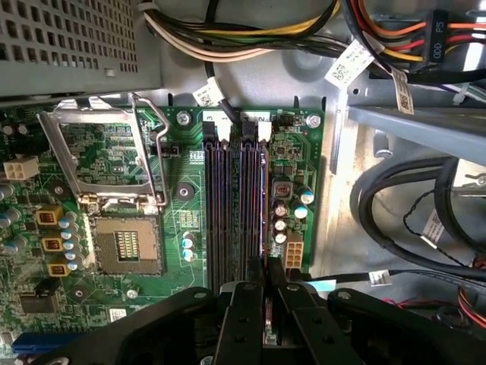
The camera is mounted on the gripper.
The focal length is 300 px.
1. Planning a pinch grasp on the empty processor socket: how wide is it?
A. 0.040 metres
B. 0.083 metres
A
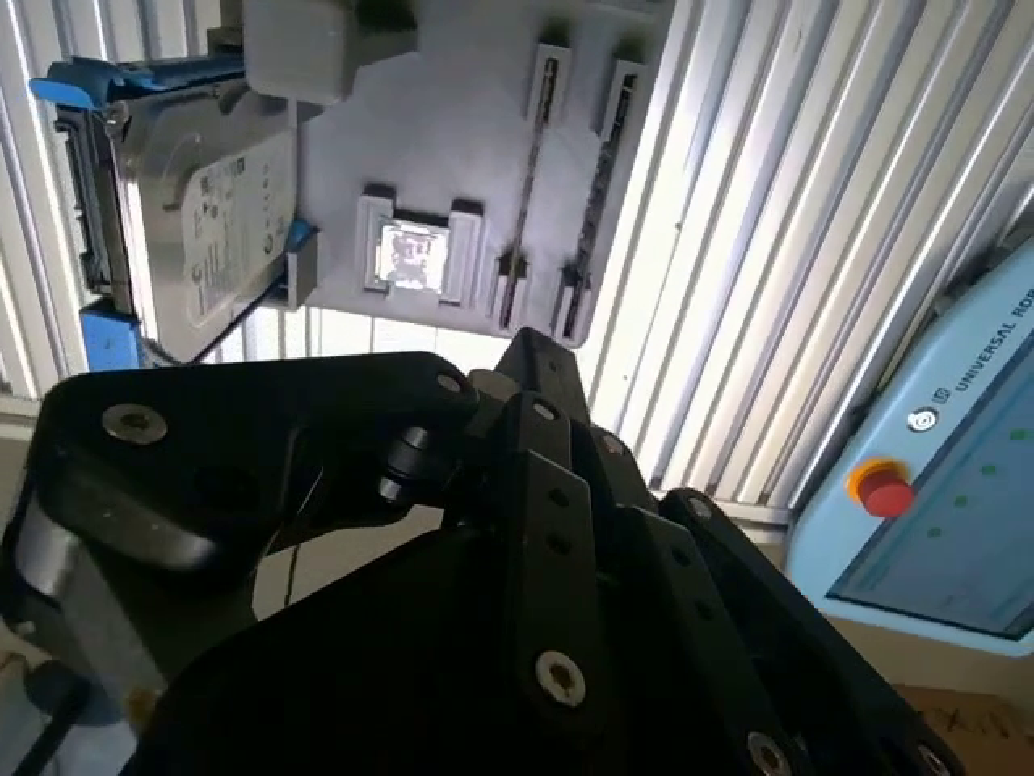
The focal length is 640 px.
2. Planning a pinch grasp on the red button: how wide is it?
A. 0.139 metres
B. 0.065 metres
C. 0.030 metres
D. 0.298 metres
C
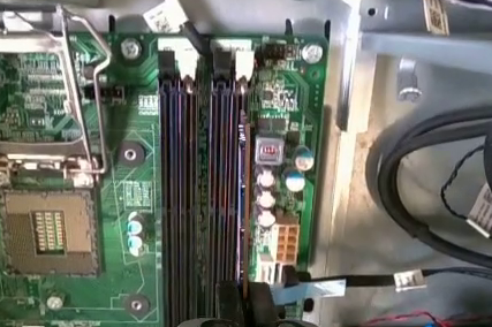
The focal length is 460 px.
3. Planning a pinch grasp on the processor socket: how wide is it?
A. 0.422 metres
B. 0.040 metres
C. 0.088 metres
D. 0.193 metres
B
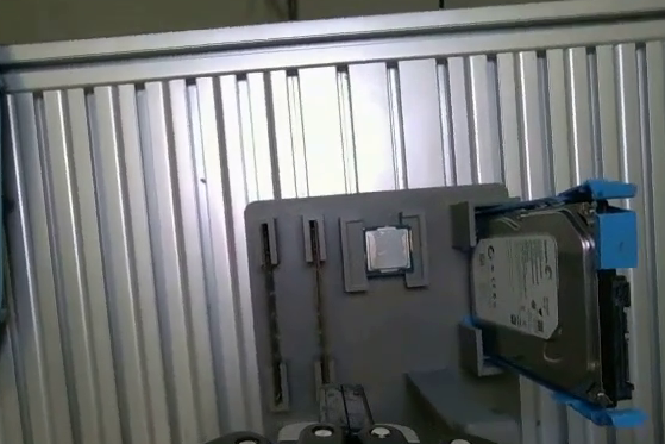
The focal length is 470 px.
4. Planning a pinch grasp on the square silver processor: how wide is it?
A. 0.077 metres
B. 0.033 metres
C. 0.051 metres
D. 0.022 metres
B
